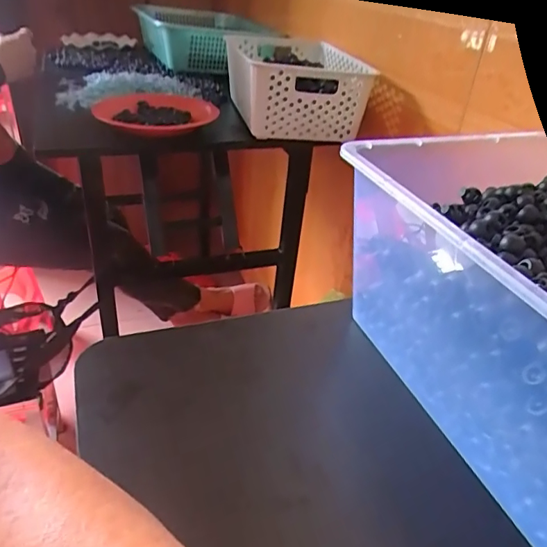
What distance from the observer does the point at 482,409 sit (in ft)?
0.933

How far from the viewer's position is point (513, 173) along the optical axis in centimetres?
43.1

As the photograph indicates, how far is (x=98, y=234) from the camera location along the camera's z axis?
1.070m

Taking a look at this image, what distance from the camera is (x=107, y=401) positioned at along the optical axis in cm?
33.5

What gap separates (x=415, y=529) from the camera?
49.1cm

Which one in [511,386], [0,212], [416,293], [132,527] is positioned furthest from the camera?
[0,212]

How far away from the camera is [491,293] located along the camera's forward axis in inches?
10.16

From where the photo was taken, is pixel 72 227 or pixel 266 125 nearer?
pixel 266 125

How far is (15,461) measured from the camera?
0.221 m

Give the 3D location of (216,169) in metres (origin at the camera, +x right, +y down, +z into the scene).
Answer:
(-0.112, -0.206, 0.989)

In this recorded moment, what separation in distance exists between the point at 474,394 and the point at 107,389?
0.237 meters

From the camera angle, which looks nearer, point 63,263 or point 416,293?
point 416,293

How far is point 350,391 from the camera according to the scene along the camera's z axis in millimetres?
453

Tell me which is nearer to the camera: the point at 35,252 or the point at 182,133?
the point at 182,133

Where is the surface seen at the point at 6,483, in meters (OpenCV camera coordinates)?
(-0.114, 0.089, 0.212)

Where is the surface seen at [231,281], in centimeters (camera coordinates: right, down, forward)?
(-12.5, 2.4, 147.7)

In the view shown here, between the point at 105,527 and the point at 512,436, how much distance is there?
205mm

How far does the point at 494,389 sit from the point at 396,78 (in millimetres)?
622

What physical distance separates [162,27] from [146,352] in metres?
1.108

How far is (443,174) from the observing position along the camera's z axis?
1.356 ft

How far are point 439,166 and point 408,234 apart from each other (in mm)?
122

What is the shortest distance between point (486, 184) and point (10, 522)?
410 millimetres

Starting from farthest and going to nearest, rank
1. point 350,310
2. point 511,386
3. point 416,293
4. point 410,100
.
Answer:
1. point 410,100
2. point 350,310
3. point 416,293
4. point 511,386
